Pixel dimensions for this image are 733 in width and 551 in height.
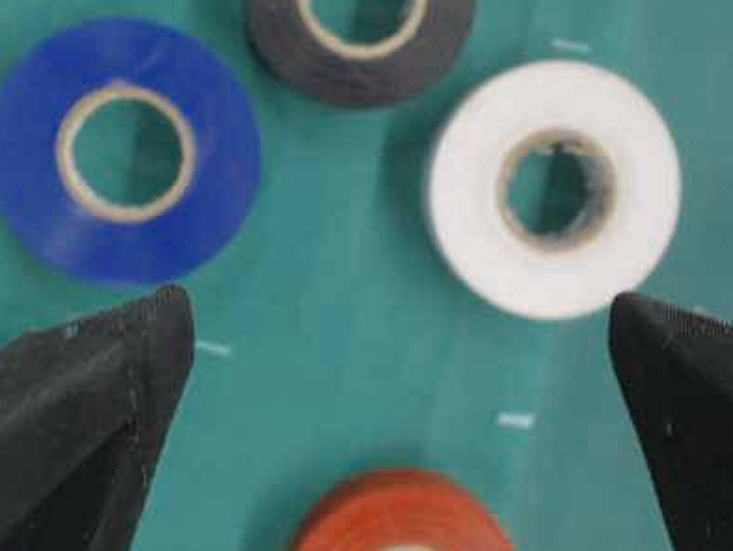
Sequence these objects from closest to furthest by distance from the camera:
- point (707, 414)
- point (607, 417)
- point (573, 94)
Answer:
point (707, 414) → point (573, 94) → point (607, 417)

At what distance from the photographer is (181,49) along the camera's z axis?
340 mm

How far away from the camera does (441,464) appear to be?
15.18 inches

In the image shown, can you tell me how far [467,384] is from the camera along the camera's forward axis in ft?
1.26

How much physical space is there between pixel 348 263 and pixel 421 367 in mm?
41

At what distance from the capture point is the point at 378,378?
1.242 feet

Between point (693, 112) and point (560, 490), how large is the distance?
133mm

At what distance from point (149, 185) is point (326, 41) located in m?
0.07

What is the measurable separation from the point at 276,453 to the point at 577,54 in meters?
0.16

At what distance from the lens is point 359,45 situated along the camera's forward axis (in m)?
0.36

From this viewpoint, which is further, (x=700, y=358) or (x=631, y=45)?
(x=631, y=45)

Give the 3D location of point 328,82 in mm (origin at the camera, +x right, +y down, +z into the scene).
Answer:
(-11, -56, 347)

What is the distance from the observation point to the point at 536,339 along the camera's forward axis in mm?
385

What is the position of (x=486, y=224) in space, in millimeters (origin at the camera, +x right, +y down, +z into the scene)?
(36, -15, 358)

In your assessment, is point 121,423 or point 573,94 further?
point 573,94

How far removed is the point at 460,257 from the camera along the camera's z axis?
358 millimetres

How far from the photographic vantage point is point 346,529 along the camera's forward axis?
1.192 feet

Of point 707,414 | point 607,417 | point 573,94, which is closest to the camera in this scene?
point 707,414

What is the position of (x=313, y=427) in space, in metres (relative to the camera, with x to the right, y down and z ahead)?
(-0.017, 0.048, 0.377)

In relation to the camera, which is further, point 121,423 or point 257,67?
point 257,67

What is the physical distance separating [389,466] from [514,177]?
0.10 metres

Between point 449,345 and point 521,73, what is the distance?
0.293 feet

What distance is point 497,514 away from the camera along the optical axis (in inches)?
15.42
